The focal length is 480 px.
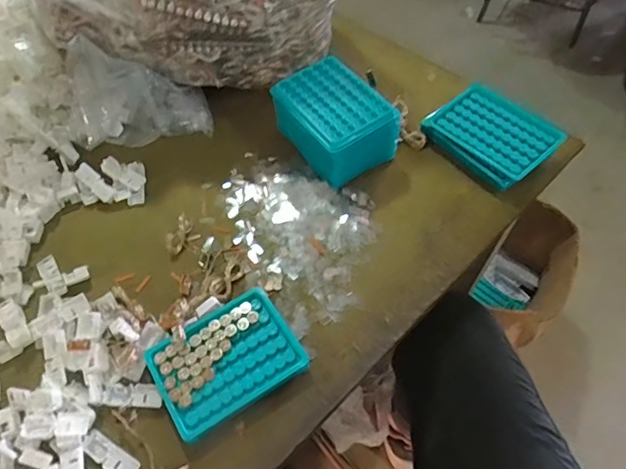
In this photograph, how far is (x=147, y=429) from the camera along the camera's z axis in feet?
1.40

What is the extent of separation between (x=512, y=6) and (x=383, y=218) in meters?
1.75

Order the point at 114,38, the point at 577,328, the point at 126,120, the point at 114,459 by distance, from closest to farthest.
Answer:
the point at 114,459
the point at 114,38
the point at 126,120
the point at 577,328

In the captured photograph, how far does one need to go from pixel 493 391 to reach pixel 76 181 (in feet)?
1.71

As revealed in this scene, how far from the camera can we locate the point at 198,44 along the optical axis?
552 millimetres

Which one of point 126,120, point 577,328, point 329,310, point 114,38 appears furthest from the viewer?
point 577,328

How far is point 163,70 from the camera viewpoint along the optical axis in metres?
0.59

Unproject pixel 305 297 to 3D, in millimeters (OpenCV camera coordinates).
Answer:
(-8, 65, 501)

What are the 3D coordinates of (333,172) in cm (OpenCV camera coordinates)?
(2.2, -7.0, 54.6)

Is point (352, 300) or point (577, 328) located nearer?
point (352, 300)

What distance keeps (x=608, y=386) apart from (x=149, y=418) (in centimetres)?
118.0

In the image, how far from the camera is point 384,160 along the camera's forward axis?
0.59m

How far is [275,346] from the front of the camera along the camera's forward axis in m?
0.46

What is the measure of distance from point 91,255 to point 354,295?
0.971 ft

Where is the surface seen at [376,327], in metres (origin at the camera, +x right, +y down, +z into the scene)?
(0.062, 0.092, 0.485)

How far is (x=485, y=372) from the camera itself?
1.693 ft

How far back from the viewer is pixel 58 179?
572mm

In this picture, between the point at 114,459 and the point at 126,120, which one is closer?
the point at 114,459

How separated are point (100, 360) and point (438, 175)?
1.398 feet

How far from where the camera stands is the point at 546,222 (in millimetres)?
1094

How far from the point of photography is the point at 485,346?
0.53 metres

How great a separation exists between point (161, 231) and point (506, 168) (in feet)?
1.30

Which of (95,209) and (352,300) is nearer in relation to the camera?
(352,300)
